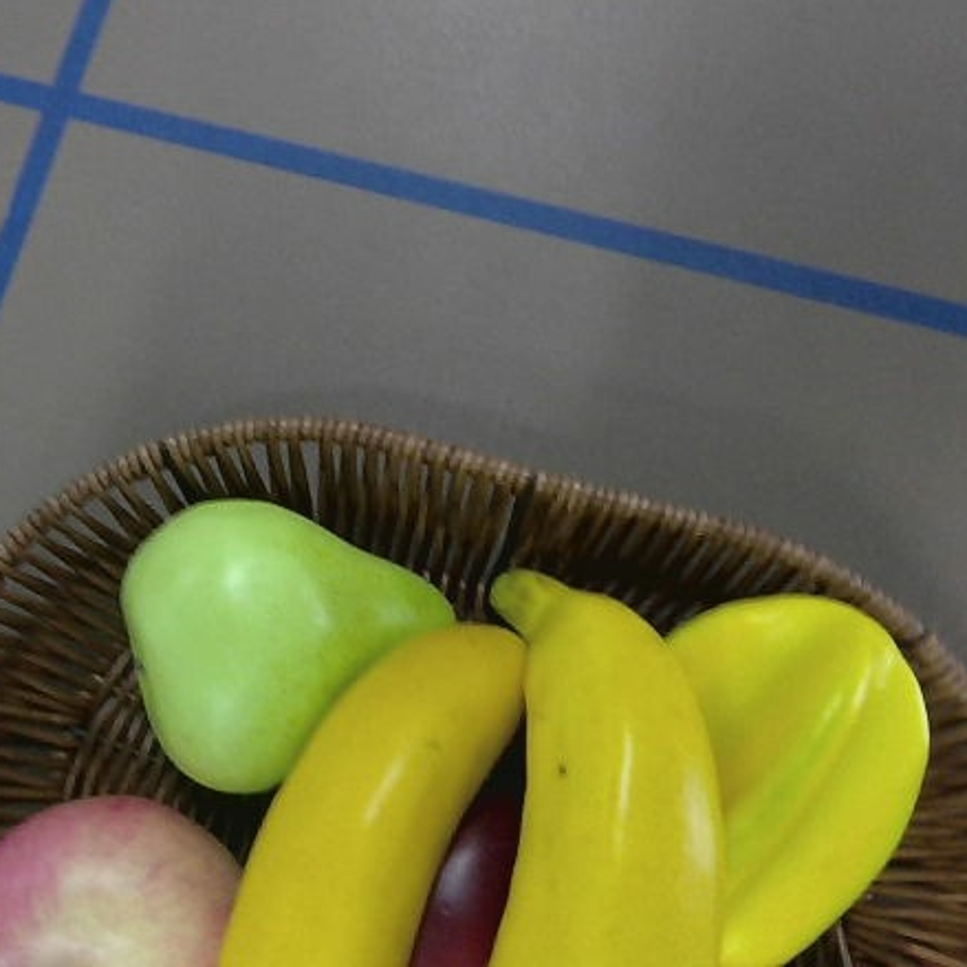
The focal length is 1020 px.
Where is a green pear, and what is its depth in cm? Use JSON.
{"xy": [256, 613], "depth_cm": 21.6}
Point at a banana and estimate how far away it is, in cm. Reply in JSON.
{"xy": [448, 741], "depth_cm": 16.1}
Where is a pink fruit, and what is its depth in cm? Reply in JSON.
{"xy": [104, 879], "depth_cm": 20.5}
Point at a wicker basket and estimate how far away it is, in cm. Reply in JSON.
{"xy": [16, 719], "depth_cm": 26.3}
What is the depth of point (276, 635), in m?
0.216
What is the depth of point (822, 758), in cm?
18.0
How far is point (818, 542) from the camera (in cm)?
27.8
